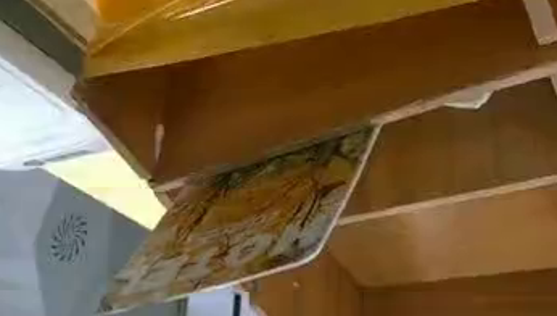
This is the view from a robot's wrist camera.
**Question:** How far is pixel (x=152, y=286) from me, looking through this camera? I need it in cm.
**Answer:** 13.6 cm

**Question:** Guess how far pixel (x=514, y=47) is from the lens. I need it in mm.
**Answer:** 140 mm

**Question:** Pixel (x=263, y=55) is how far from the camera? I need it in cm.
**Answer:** 17.5 cm

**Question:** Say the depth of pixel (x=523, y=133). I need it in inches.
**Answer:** 6.3 in

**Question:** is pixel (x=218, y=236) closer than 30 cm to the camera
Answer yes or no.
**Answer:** Yes

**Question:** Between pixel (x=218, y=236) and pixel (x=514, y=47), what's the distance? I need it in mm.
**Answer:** 64 mm

